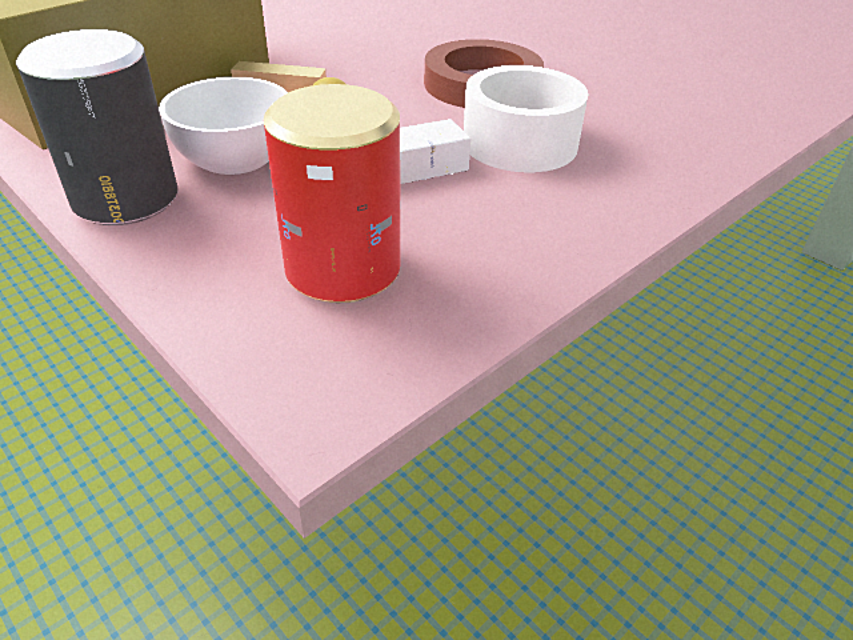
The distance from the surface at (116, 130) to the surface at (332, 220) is 168 mm.
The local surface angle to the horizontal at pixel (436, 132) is 0 degrees.
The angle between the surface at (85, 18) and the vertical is 0 degrees.
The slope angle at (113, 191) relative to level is 90 degrees.
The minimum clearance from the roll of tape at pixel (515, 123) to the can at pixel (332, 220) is 140 mm.
